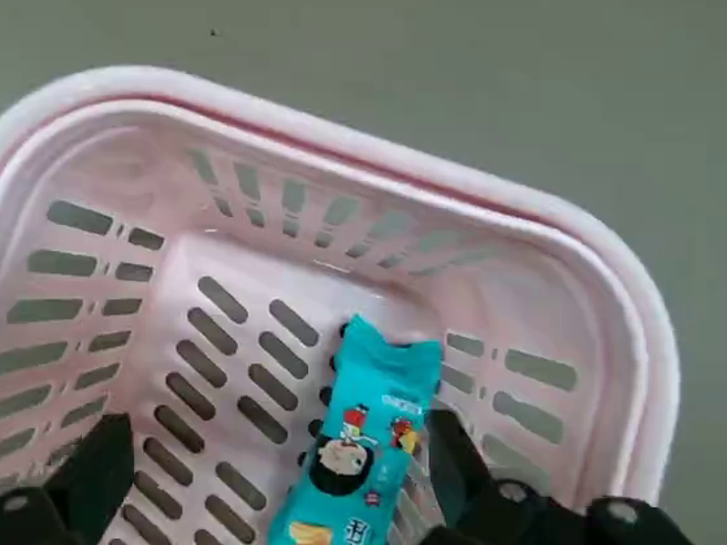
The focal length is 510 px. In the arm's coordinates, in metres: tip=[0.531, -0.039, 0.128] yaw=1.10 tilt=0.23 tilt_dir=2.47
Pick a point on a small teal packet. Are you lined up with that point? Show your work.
Small teal packet: pixel (338, 506)
Where the gripper would land: (287, 363)
Gap right in the picture ≈ 0.025 m
Gap up in the picture ≈ -0.065 m
Picture right, in the arm's axes = (cos(yaw), sin(yaw)) = (cos(1.10), sin(1.10)) = (0.454, 0.891)
Picture up, in the arm's axes = (-sin(yaw), cos(yaw)) = (-0.891, 0.454)
Move = gap right * picture right + gap up * picture up = 0.025 * (0.454, 0.891) + (-0.065) * (-0.891, 0.454) = (0.069, -0.007) m
Target = tip + move = (0.531, -0.039) + (0.069, -0.007) = (0.600, -0.046) m
Length of the move = sqrt(0.069^2 + (-0.007)^2) = 0.069 m
Lined up (within 0.02 m)? 0.069 >= 0.02, so no
